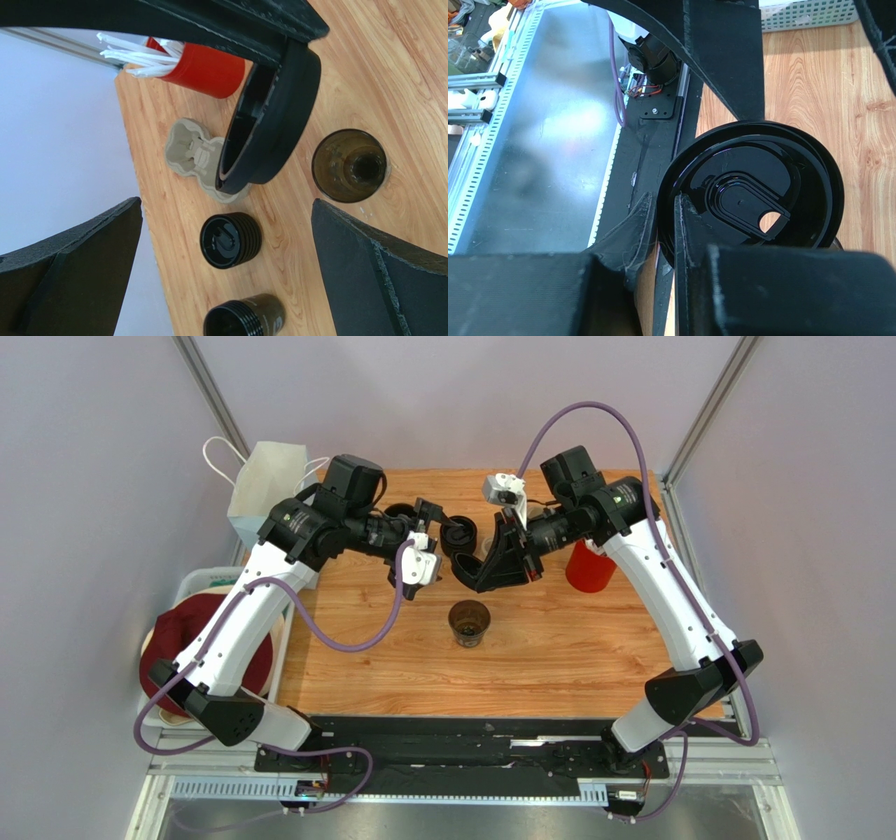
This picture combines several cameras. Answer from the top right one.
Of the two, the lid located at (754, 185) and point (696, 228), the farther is the lid located at (754, 185).
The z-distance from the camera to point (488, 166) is 693 mm.
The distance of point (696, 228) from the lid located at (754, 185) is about 60 mm.
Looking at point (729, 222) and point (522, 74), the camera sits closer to point (729, 222).
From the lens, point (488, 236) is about 623 mm away.
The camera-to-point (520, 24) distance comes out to 842 mm.
